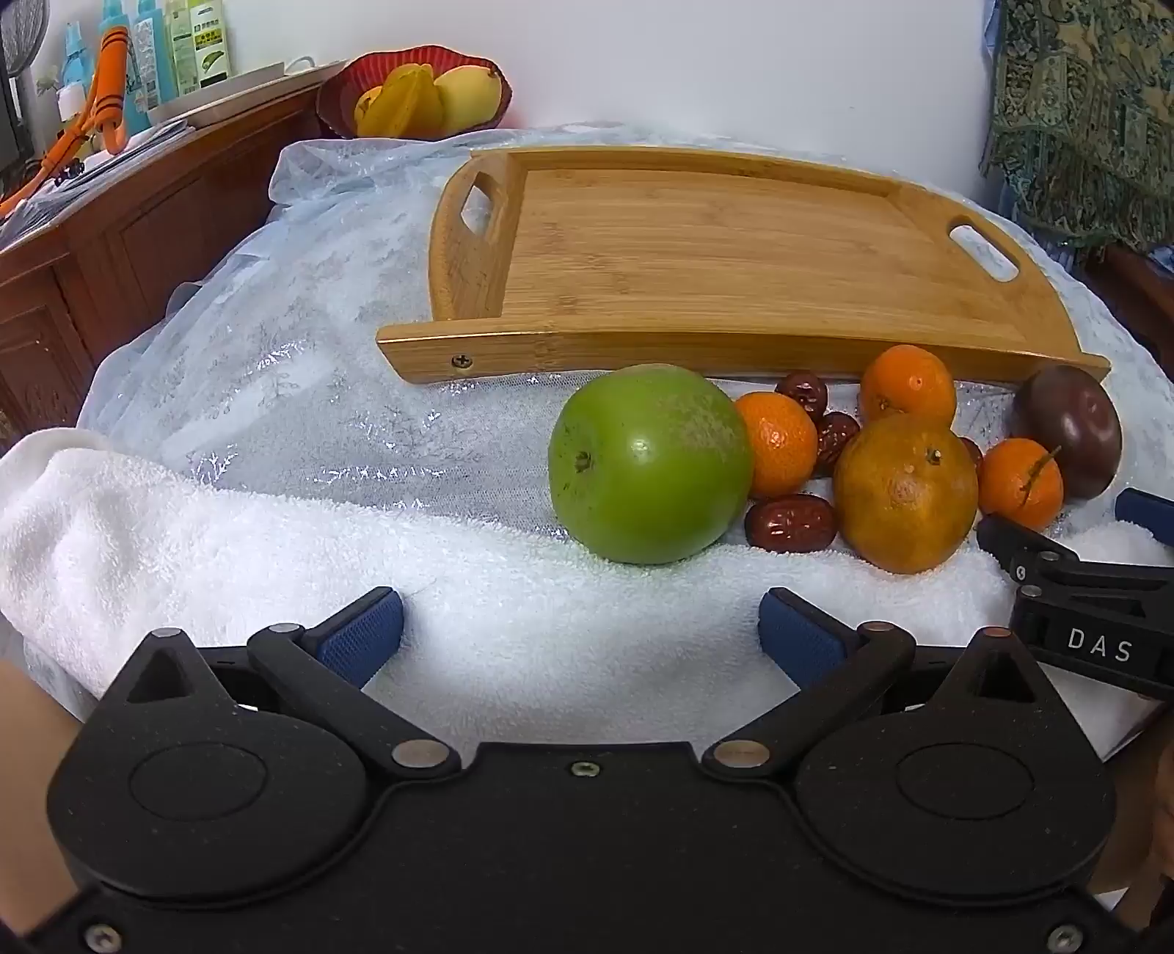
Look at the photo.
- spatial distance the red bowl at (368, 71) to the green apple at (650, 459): 25.0 inches
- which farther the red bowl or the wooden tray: The red bowl
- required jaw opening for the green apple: 2.3 inches
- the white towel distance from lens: 5.5 inches
